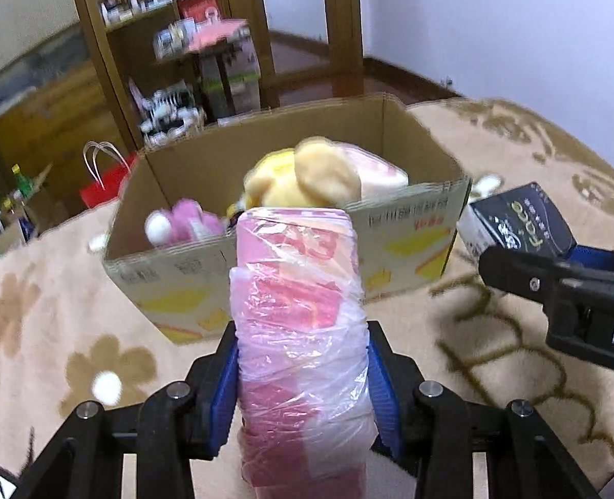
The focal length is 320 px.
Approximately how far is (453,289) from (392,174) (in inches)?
4.39

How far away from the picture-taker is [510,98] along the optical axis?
1.10 metres

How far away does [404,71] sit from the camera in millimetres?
1665

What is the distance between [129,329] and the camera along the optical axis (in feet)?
0.85

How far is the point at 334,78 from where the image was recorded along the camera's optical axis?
6.207ft

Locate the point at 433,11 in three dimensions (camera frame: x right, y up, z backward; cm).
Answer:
(66.5, 124.5, -120.5)

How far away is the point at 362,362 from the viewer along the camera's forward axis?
0.10 metres

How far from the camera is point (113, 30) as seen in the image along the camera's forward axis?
85.7cm

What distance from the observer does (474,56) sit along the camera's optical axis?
3.794ft

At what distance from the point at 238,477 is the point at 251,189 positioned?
7.50 inches

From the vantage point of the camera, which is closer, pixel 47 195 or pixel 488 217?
pixel 488 217

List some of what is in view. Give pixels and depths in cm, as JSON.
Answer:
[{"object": "pink roll", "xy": [301, 365], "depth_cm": 9.3}]

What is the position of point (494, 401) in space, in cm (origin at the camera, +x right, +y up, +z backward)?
(13.8, -11.1, -18.2)

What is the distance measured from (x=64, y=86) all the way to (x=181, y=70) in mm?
558

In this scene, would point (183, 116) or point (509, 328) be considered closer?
point (509, 328)

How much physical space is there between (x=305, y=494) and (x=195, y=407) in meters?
0.05

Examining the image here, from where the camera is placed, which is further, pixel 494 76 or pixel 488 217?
pixel 494 76

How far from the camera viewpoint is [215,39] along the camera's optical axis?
0.87 meters
